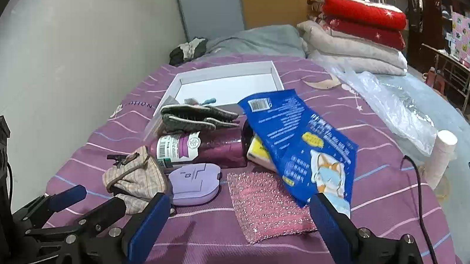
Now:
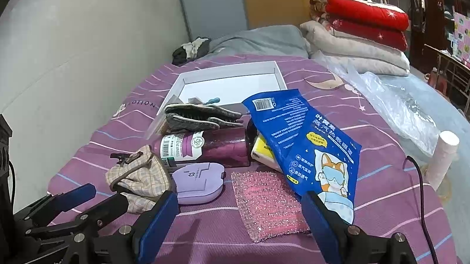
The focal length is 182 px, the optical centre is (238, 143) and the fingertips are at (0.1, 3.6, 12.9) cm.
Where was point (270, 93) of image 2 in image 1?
[266, 94]
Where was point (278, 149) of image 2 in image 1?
[274, 150]
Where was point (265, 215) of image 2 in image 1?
[261, 217]
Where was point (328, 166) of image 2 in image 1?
[325, 167]
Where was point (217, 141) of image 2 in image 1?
[214, 142]
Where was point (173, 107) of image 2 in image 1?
[169, 108]
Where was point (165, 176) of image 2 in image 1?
[161, 178]
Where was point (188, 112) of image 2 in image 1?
[184, 113]
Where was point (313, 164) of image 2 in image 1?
[309, 165]
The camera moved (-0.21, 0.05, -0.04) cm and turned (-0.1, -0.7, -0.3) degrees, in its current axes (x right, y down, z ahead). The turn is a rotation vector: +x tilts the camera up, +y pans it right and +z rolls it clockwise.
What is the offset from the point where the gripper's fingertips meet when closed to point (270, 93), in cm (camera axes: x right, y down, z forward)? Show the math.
In image 1: (266, 94)
Lens distortion: small
Corrected for the turn = (266, 94) rotated by (0.1, 0.7, 0.3) degrees = (269, 94)
Shift in x = 269 - 270 = -1 px, too small to triangulate
Depth by eye ≈ 20.3 cm
Right of the camera ≈ 3.7 cm
Down from the camera ≈ -5.7 cm
Offset = (right, down, depth) - fingertips = (3.7, -5.7, 20.3) - (0.1, 3.6, 12.9) = (3.6, -9.3, 7.4) cm
Between the fingers? no
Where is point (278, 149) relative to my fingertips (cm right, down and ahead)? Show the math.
In image 1: (274, 150)
Lens distortion: small
Corrected for the turn = (274, 150) rotated by (0.1, 0.7, 0.3) degrees = (276, 150)
Shift in x = 276 - 278 = -2 px, too small to triangulate
Depth by eye ≈ 16.2 cm
Right of the camera = (x - centre x) × depth / focal length = (278 - 238) × 16.2 / 182 = 3.6 cm
Down from the camera = (y - centre y) × depth / focal length = (149 - 143) × 16.2 / 182 = 0.5 cm
Offset = (right, down, depth) - fingertips = (3.6, 0.5, 16.2) - (0.1, 3.6, 12.9) = (3.5, -3.1, 3.3) cm
Between the fingers? no
